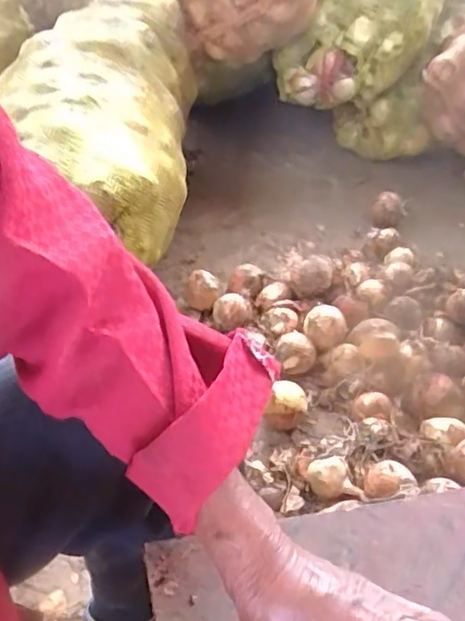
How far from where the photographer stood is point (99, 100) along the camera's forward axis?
963mm

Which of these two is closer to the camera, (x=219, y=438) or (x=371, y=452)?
(x=219, y=438)

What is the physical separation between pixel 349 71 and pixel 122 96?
0.493 metres

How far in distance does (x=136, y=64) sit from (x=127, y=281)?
860 mm

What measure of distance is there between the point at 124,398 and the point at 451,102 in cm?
113.1

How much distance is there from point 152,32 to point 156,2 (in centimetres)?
10.3

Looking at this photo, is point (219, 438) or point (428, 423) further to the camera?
point (428, 423)

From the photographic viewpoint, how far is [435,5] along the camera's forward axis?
1.298 metres

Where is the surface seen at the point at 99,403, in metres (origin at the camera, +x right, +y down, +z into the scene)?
(-0.071, 0.050, 0.311)

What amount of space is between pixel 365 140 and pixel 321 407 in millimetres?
715

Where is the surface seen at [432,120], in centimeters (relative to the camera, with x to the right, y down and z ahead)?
(39.1, -35.7, 130.2)

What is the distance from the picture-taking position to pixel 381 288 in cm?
102.5

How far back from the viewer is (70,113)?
91.3 centimetres

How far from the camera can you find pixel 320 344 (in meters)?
0.951

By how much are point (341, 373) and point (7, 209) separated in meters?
0.703

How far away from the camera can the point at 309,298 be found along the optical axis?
39.18 inches

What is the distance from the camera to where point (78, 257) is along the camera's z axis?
0.958ft

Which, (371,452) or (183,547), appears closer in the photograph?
(183,547)

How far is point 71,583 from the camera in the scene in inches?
25.99

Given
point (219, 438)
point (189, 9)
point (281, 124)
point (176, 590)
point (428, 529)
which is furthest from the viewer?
point (281, 124)

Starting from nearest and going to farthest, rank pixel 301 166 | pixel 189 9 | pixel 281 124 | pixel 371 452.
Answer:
pixel 371 452
pixel 189 9
pixel 301 166
pixel 281 124

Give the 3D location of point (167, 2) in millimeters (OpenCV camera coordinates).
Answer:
(-122, -539, 1209)

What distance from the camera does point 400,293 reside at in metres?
1.014
